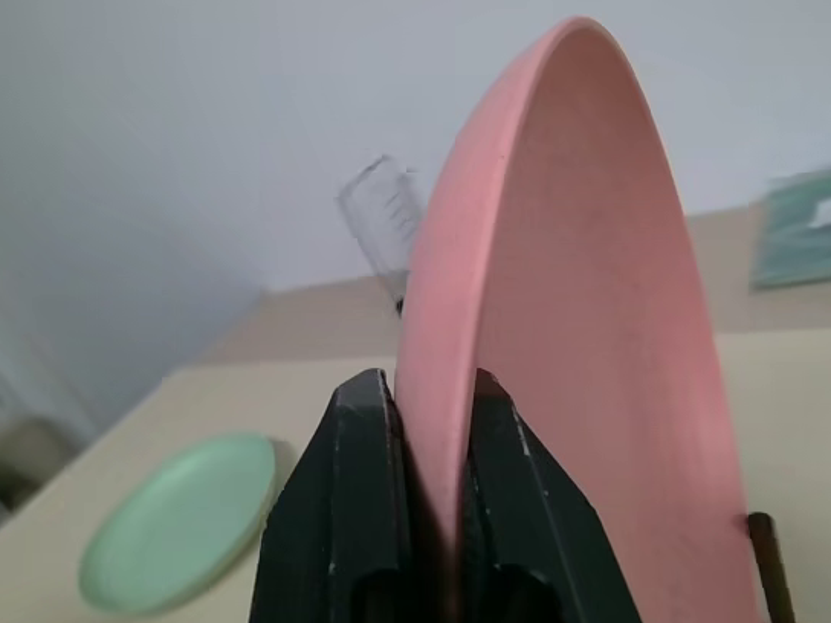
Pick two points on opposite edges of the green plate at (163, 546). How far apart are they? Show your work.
Real size ≈ 19.5 cm
Opposite edges: (101, 609), (268, 441)
Size in the image = √((268 − 101)² + (609 − 441)²) = 237 px
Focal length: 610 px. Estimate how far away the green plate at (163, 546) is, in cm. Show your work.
Distance = focal length × real size / size in the image = 610 × 19.5 / 237 = 50.2 cm
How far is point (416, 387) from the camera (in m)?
0.074
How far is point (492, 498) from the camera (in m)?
0.063
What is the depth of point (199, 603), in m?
0.441
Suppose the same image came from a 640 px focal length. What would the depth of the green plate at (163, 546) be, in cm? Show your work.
Distance = focal length × real size / size in the image = 640 × 19.5 / 237 = 52.7 cm
